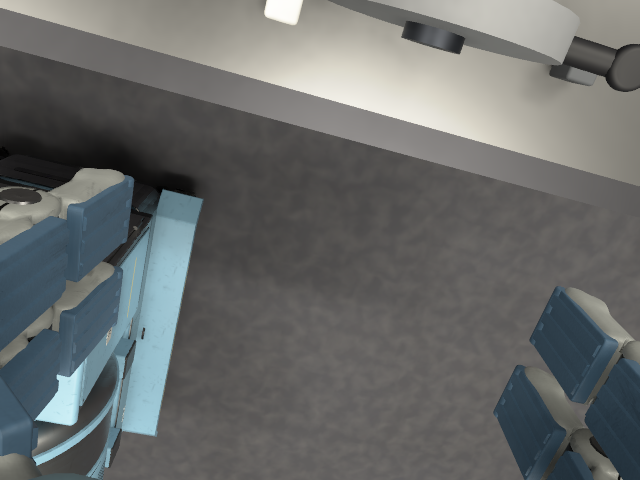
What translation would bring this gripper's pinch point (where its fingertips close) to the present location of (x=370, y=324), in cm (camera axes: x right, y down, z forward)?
(14.1, 22.1, 127.3)

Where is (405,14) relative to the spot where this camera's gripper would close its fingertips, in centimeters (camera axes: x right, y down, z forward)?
(4.5, -14.4, 12.9)

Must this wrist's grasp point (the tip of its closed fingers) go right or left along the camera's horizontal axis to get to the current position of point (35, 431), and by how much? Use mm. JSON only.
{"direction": "left", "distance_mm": 36}

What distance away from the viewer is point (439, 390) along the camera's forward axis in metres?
1.525

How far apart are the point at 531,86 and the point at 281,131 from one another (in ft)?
2.632

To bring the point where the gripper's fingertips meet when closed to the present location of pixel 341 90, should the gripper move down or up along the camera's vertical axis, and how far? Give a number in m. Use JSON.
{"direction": "up", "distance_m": 0.153}

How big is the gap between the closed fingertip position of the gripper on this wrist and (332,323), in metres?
1.285

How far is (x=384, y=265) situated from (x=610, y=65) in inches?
40.88

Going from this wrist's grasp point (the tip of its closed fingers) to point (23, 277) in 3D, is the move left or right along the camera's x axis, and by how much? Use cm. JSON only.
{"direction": "left", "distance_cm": 5.7}

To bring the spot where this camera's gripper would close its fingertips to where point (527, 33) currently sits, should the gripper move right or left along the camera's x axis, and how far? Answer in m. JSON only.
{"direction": "right", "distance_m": 0.103}

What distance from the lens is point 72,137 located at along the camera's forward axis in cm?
118.1

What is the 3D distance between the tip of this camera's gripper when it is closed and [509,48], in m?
0.227

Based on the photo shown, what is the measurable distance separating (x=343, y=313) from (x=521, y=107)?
100.2 cm

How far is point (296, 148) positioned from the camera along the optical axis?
121.5 centimetres

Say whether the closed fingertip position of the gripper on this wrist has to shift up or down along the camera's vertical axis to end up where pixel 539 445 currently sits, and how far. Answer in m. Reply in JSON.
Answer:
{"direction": "down", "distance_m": 0.036}

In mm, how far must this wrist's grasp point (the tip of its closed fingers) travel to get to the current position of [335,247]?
1175

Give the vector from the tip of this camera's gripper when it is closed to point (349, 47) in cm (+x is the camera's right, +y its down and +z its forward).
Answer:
(2.3, -18.7, 28.9)

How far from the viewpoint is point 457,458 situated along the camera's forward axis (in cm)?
163.8

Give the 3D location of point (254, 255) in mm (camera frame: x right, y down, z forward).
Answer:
(-173, 41, 1321)

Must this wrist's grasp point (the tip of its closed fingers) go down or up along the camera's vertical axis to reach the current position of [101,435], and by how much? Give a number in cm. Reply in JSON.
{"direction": "down", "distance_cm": 33.2}
